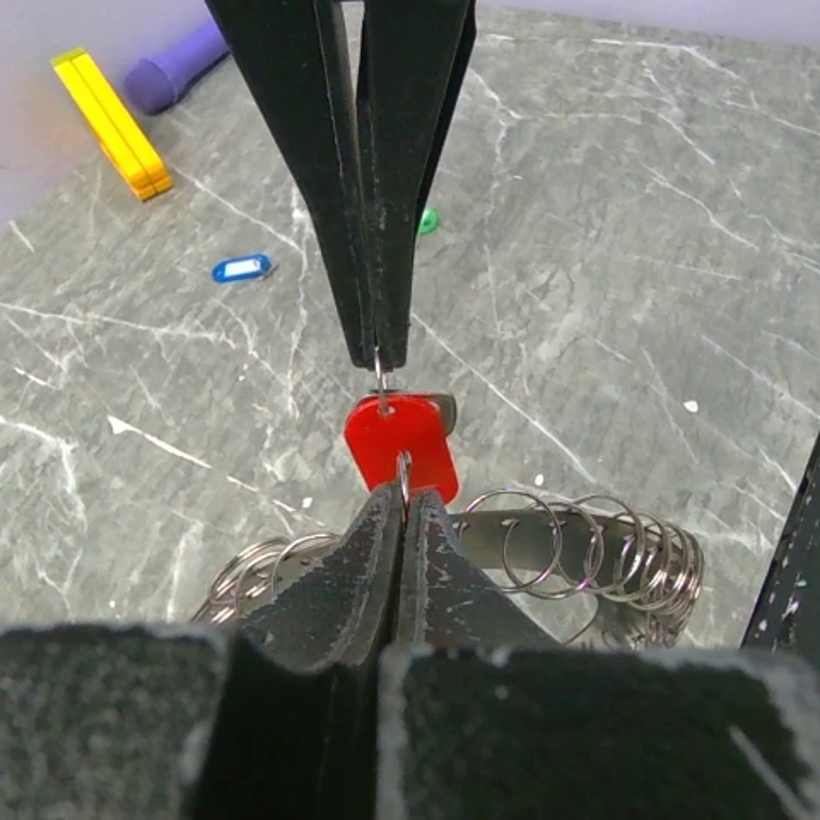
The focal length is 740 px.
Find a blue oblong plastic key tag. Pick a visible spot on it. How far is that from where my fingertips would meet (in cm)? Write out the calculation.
Where the fingertips would meet: pixel (412, 501), depth ≈ 14.9 cm
Blue oblong plastic key tag: pixel (240, 269), depth ≈ 59.2 cm
Ahead = object depth − fingertip depth = 59.2 − 14.9 = 44.3 cm
Right of the fingertips ≈ -15.7 cm
Down from the fingertips ≈ -13.4 cm
Straight-line distance = √(ahead² + right² + down²) = √(44.3² + (-15.7)² + (-13.4)²) = 48.9 cm
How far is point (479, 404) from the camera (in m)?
0.482
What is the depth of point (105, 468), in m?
0.498
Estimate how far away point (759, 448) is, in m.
0.433
